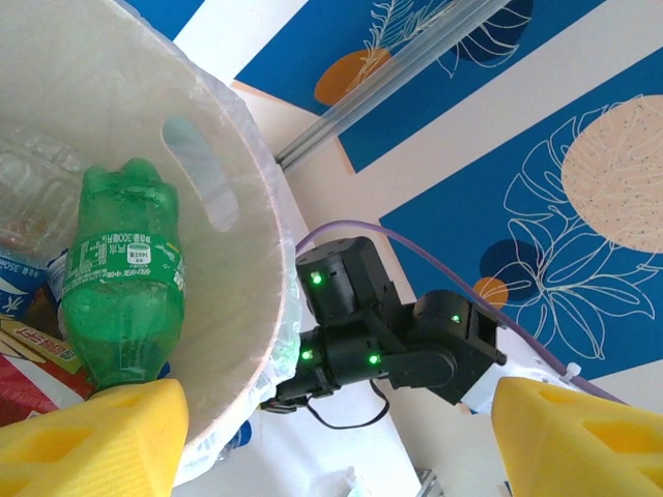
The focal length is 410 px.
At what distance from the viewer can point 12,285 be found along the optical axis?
23.3 centimetres

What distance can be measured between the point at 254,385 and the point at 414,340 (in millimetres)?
162

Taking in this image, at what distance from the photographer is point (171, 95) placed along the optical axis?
0.879ft

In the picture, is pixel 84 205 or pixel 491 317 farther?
pixel 491 317

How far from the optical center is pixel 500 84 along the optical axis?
0.713m

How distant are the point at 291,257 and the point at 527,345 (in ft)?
0.745

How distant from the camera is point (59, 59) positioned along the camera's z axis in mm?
249

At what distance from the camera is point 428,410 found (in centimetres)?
79.7

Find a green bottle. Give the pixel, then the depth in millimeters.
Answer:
(119, 280), 194 millimeters

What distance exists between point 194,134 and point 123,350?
153mm

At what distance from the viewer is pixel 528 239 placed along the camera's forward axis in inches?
27.51

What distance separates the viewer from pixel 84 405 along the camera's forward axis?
7.8 centimetres

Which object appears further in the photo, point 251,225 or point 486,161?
point 486,161

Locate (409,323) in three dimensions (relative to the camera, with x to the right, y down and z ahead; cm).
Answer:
(6.3, 6.1, 33.0)

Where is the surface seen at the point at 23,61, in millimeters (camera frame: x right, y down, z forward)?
(-187, -113, 244)

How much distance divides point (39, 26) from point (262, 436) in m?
0.486

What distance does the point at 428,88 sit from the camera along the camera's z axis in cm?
78.1

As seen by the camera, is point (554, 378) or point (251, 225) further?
point (554, 378)
